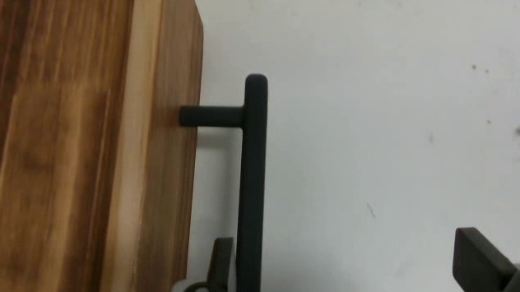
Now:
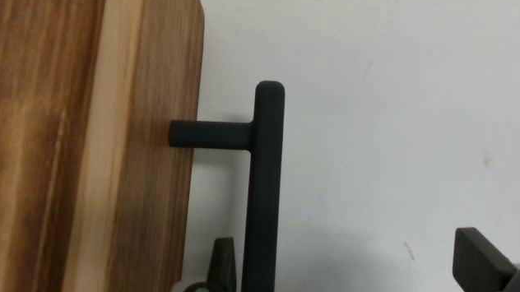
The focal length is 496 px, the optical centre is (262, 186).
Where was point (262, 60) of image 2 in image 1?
[250, 62]
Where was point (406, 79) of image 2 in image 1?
[363, 75]
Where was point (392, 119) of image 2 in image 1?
[353, 106]
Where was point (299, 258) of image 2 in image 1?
[282, 215]
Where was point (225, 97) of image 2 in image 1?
[221, 92]
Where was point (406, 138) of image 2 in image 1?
[364, 120]
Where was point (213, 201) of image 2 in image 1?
[213, 173]
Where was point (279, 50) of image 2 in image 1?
[263, 54]
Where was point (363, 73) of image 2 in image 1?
[330, 71]
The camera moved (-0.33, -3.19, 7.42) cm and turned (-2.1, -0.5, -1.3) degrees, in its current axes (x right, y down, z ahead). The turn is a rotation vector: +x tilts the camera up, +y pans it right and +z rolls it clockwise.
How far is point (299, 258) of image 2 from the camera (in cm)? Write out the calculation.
Match in image 1: (282, 215)
Lens distortion: small
Without the rotation = (282, 215) rotated by (2.1, 0.5, 1.3) degrees = (286, 197)
Shift in y = 197 - 258 = -61 px
Pixels from centre = 197 - 186 = 11 px
Depth = (focal length × move down - pixels from centre × move ahead) / shift = (496 × (-3.19) - 11 × 7.42) / (-61) = (-1582.24 - 81.62) / (-61) = -1663.86 / (-61) = 27.3 cm
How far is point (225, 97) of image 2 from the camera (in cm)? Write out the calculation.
Match in image 1: (221, 92)
Lens distortion: small
Without the rotation = (221, 92) rotated by (2.1, 0.5, 1.3) degrees = (227, 72)
Shift in y = 72 - 97 = -25 px
Pixels from centre = 72 - 186 = -114 px
Depth = (focal length × move down - pixels from centre × move ahead) / shift = (496 × (-3.19) - (-114) × 7.42) / (-25) = (-1582.24 - (-845.88)) / (-25) = -736.36 / (-25) = 29.5 cm
